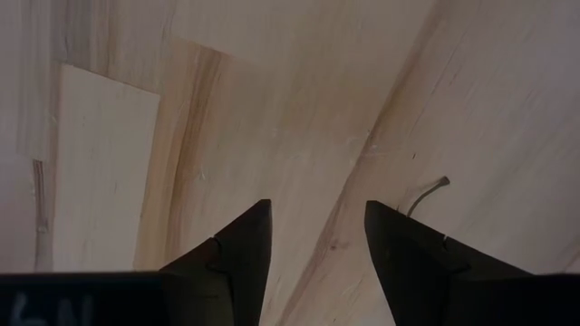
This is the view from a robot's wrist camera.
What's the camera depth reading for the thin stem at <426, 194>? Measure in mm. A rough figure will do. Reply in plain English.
The thin stem at <426, 194> sits 146 mm from the camera.

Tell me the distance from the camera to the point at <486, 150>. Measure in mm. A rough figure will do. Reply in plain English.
The photo places the point at <486, 150> at a depth of 136 mm.

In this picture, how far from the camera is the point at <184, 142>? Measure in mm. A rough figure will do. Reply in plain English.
In camera coordinates, the point at <184, 142> has a depth of 135 mm.

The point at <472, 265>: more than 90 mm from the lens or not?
No

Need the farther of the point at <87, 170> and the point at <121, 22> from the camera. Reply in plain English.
Between the point at <87, 170> and the point at <121, 22>, the greater distance from the camera belongs to the point at <87, 170>.

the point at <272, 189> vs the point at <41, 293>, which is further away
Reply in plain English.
Comparing how far the point at <272, 189> and the point at <41, 293> are from the camera, the farther is the point at <272, 189>.

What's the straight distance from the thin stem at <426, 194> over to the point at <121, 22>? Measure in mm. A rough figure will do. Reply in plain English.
The direct distance between the thin stem at <426, 194> and the point at <121, 22> works out to 155 mm.

